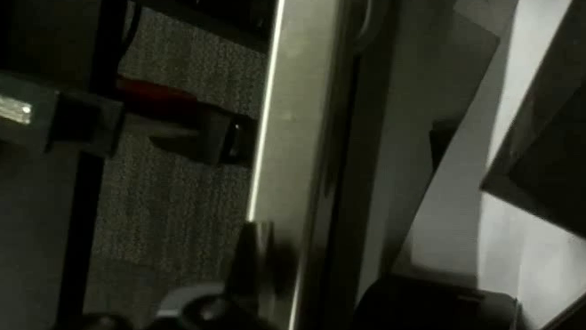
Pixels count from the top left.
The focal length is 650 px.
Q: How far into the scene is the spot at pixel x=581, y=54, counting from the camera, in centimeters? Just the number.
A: 20
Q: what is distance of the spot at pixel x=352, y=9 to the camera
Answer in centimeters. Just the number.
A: 17
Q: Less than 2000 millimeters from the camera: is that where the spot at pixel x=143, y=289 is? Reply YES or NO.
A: YES
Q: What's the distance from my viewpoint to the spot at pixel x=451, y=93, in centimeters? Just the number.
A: 22
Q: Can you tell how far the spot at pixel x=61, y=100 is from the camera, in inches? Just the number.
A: 8
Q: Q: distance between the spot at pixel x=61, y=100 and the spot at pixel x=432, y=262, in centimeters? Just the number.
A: 13
